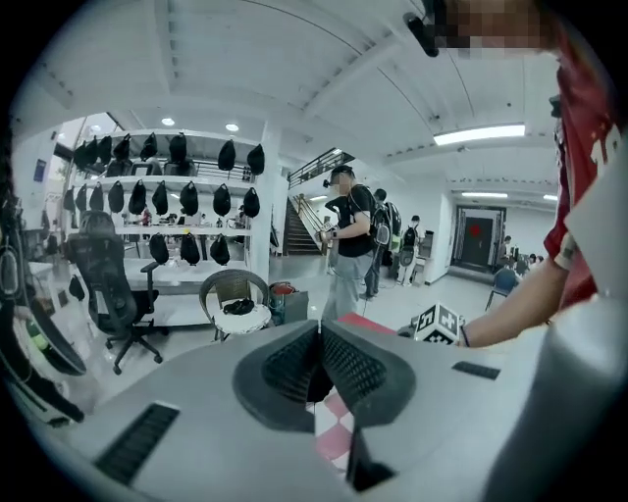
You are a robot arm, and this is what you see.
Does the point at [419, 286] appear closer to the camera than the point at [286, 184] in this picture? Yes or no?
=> Yes.
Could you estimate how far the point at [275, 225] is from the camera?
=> Roughly 3.93 m.
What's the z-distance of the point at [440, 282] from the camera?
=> Roughly 3.29 m.
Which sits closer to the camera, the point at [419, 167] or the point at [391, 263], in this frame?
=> The point at [419, 167].
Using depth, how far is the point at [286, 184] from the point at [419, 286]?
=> Roughly 4.21 m.
